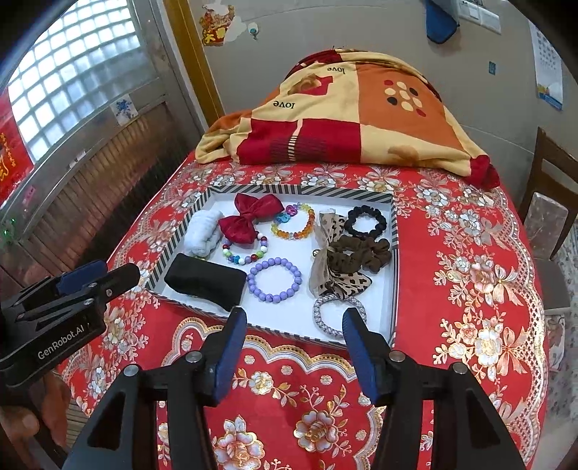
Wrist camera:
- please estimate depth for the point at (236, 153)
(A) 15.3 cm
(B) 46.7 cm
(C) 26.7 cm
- B
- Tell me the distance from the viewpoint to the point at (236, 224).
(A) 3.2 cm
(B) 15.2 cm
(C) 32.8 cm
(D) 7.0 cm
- C
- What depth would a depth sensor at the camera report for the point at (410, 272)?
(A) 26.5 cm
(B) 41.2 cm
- A
